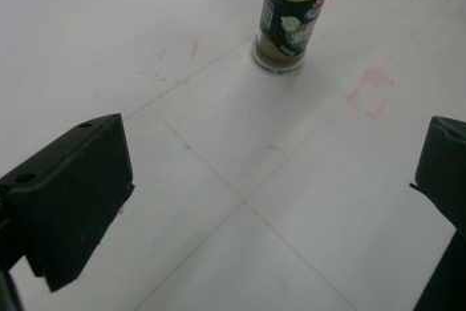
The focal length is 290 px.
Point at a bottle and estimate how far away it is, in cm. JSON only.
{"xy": [290, 8], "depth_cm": 17.8}
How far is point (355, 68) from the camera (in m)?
0.23
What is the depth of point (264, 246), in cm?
16.0
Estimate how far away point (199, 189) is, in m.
0.17
